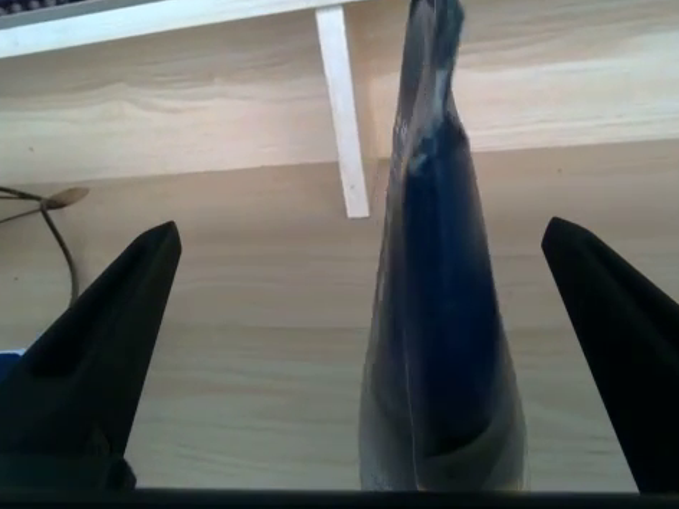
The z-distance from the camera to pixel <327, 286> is 31.2 centimetres.
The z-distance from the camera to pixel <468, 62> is 35.8 centimetres.
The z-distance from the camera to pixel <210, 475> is 22.1 centimetres.
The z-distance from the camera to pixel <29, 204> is 49.9 centimetres.
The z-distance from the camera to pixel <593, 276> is 9.7 centimetres.
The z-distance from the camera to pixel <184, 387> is 26.5 centimetres.
